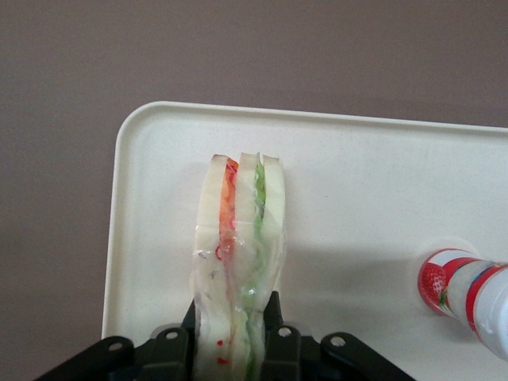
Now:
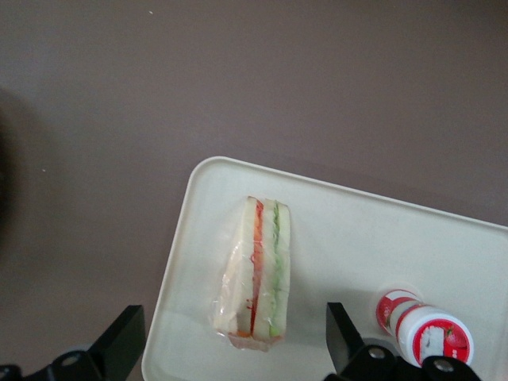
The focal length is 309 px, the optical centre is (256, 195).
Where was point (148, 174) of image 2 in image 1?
[56, 147]
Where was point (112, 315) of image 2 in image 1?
[41, 362]
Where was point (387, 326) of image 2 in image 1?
[443, 304]
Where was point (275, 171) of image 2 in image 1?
[242, 109]
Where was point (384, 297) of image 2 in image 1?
[427, 263]
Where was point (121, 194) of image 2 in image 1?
[22, 184]
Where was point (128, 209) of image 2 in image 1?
[37, 204]
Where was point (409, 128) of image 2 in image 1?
[423, 18]
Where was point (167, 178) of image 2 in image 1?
[86, 149]
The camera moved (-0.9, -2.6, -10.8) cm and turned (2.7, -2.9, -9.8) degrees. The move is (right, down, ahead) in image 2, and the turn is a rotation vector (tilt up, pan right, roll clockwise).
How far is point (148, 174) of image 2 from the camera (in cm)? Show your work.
Match in image 1: (56, 147)
Lens distortion: small
Corrected for the turn = (56, 147) rotated by (-2.7, 2.9, 9.8) degrees = (88, 132)
Shift in x = 88 - 148 = -60 px
Pixels from centre = 88 - 256 = -168 px
Depth = (focal length · move right - pixels from centre · move ahead) / shift = (309 · (-0.9) - (-168) · (-10.8)) / (-60) = (-278.1 - 1814.4) / (-60) = -2092.5 / (-60) = 34.9 cm
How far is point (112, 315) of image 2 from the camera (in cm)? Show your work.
Match in image 1: (41, 362)
Lens distortion: small
Corrected for the turn = (41, 362) rotated by (-2.7, 2.9, 9.8) degrees = (33, 337)
Shift in x = 33 - 112 = -79 px
Pixels from centre = 33 - 256 = -223 px
Depth = (focal length · move right - pixels from centre · move ahead) / shift = (309 · (-0.9) - (-223) · (-10.8)) / (-79) = (-278.1 - 2408.4) / (-79) = -2686.5 / (-79) = 34.0 cm
